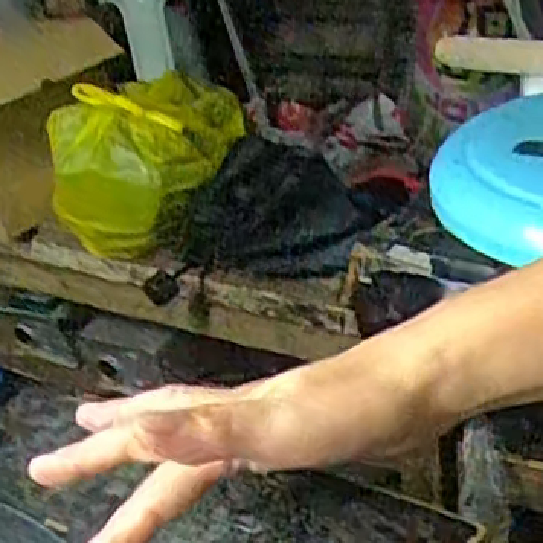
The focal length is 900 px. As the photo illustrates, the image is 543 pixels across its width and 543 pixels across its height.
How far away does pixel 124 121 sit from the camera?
1121 millimetres

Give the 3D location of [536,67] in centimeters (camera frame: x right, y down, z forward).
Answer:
(27.1, -20.9, 91.0)

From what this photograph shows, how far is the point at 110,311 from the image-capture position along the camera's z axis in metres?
1.306

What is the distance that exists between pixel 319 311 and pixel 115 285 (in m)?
0.355

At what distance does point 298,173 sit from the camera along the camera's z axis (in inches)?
41.02

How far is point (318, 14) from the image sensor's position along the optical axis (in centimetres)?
262.0

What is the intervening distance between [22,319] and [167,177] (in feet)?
1.726

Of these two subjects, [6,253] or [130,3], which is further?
[130,3]

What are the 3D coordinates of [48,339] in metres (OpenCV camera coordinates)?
(-0.363, 0.112, 1.495)

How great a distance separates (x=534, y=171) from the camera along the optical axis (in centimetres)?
68.6

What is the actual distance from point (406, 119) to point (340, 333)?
1.529 metres

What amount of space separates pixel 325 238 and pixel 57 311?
55.0cm

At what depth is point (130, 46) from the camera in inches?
95.05

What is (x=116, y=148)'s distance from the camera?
3.592 feet

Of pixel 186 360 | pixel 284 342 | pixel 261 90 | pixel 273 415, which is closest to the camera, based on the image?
pixel 273 415

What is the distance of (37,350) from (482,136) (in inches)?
38.52

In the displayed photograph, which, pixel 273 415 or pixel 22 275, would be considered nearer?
pixel 273 415

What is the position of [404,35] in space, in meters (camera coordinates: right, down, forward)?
(0.355, -0.625, 2.394)

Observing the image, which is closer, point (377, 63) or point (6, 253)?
point (6, 253)

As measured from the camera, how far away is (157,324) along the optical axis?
1253mm

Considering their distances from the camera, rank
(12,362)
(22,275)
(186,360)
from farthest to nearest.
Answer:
(12,362) → (22,275) → (186,360)

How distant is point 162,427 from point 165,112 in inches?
36.85

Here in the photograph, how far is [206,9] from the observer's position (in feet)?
7.977
